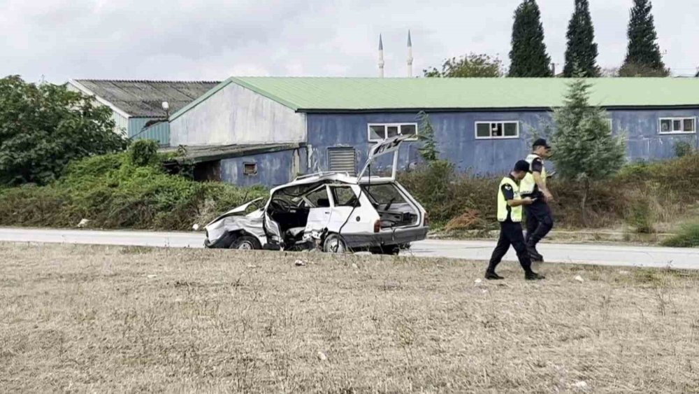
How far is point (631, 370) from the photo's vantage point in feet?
20.3

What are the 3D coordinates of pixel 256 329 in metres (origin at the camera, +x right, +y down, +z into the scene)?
(-0.87, 1.23, 7.80)

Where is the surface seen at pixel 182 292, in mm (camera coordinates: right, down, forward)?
(-2009, 1145, 10102)

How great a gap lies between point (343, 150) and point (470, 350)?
25153mm

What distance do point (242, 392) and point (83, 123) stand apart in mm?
29414

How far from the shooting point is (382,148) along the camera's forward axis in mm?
14617

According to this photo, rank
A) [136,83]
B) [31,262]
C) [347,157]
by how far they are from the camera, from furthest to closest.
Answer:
[136,83], [347,157], [31,262]

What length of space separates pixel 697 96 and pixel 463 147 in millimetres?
11514

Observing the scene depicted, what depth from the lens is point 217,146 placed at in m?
34.1

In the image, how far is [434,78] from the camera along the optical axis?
41688 millimetres

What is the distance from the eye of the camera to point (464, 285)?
1040cm

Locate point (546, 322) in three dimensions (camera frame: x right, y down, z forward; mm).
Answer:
(1852, 1173, 7863)

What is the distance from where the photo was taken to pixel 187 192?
24875mm

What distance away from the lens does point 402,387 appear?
5875 millimetres

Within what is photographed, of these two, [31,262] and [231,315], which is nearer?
[231,315]

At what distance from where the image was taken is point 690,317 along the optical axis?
8055 mm

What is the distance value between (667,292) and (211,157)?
21718mm

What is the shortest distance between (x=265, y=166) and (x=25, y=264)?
56.2ft

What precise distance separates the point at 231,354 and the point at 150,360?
649mm

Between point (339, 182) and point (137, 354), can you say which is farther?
point (339, 182)

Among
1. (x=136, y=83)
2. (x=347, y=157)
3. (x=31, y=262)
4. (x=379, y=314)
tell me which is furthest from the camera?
(x=136, y=83)

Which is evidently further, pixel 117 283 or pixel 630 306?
pixel 117 283

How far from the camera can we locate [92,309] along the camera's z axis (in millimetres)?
8977
